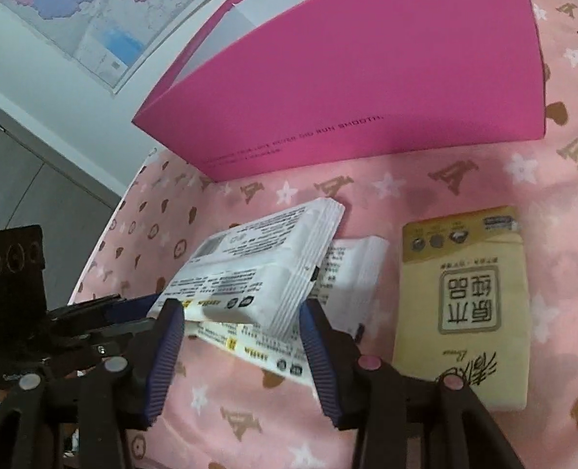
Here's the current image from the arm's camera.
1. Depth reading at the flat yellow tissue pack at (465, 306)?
~10.6 cm
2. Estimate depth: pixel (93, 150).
~103.5 cm
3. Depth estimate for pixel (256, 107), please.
~16.8 cm
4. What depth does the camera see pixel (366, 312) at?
~13.3 cm
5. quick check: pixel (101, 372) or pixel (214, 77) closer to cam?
Pixel (101, 372)
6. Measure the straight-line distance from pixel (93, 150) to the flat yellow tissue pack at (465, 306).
~134.4 cm
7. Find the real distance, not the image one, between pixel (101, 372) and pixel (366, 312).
~11.1 cm
